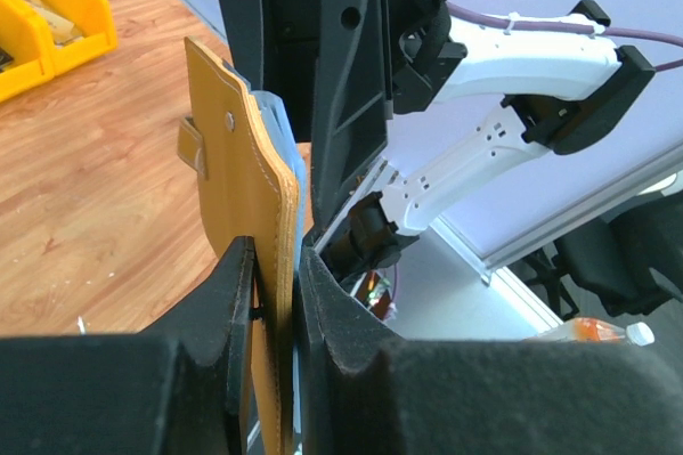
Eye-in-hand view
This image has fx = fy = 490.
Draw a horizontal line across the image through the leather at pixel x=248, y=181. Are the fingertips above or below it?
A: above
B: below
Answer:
B: below
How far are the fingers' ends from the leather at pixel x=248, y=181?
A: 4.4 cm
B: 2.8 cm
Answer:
B: 2.8 cm
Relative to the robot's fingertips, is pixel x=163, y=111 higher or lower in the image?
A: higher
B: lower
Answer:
A: higher
